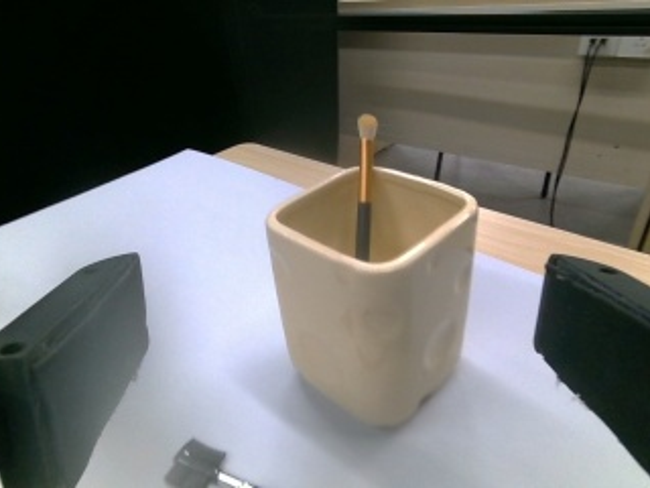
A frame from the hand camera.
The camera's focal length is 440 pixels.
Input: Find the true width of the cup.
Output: 0.097 metres
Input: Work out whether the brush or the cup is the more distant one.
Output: the brush
